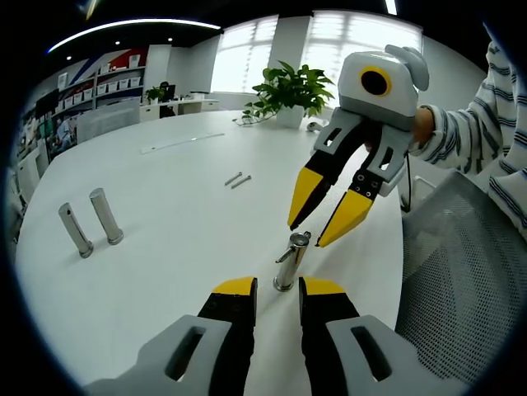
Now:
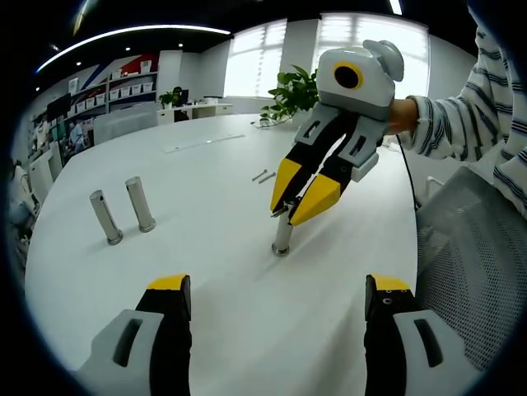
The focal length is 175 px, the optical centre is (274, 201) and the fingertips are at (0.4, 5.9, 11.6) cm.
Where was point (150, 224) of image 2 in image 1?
[117, 236]
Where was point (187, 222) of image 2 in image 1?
[154, 234]
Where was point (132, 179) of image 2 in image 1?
[96, 191]
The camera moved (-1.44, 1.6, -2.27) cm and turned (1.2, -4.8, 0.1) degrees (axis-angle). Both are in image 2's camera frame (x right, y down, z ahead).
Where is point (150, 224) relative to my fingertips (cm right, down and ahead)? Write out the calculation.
Match in image 1: (117, 236)
Lens distortion: too large to triangulate
Estimated depth: about 17.4 cm
Right of the camera: about -15.3 cm
Down from the camera: about 2.8 cm
From the fingertips = (right, down, depth) - fingertips = (-15.3, 2.8, 17.4) - (0.4, 5.9, 11.6) = (-15.7, -3.1, 5.8) cm
Between the fingers? no
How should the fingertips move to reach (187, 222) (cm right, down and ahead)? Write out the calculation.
Match in image 1: (154, 234)
Lens distortion: too large to triangulate
Estimated depth: about 19.7 cm
Right of the camera: about -10.8 cm
Down from the camera: about 2.5 cm
From the fingertips = (right, down, depth) - fingertips = (-10.8, 2.5, 19.7) - (0.4, 5.9, 11.6) = (-11.2, -3.4, 8.1) cm
Between the fingers? no
